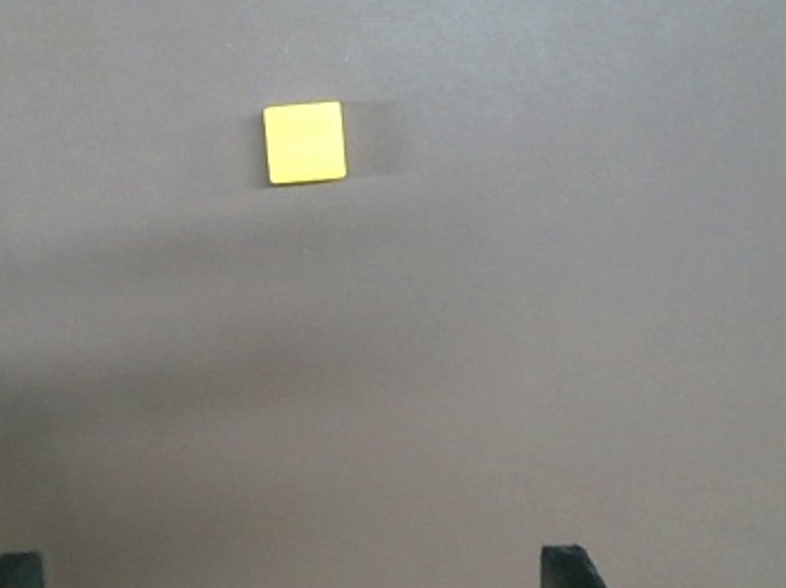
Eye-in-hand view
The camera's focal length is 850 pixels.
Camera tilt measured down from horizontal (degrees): 77
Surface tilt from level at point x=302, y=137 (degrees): 4
